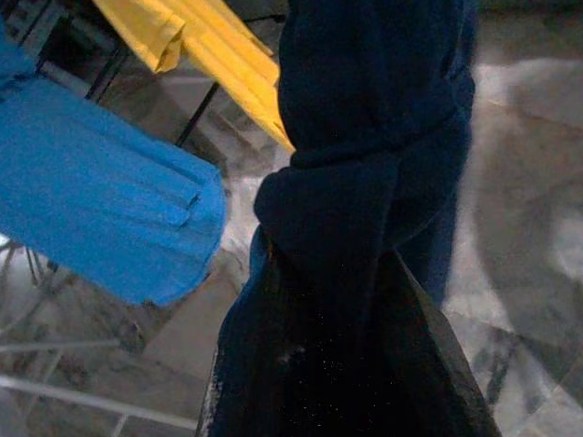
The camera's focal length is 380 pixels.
In terms of depth, which comes first from the camera: the surface at x=215, y=229 or the navy cloth at x=367, y=183?
The navy cloth at x=367, y=183
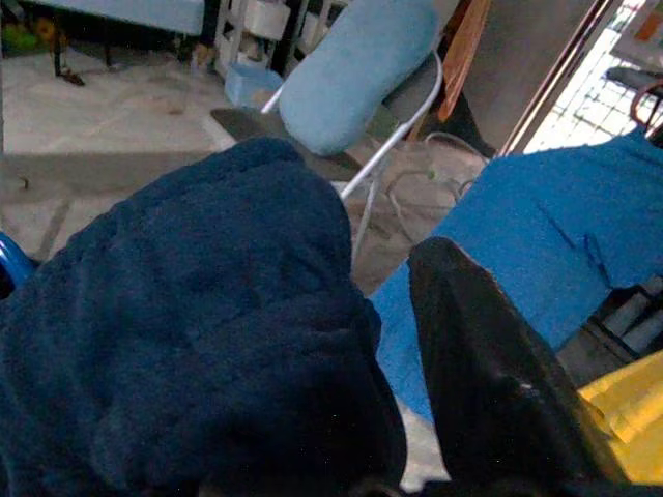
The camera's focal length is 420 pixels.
In terms of depth, which comes first from the camera: the navy fabric at x=198, y=343 or the surface at x=419, y=107?
The navy fabric at x=198, y=343
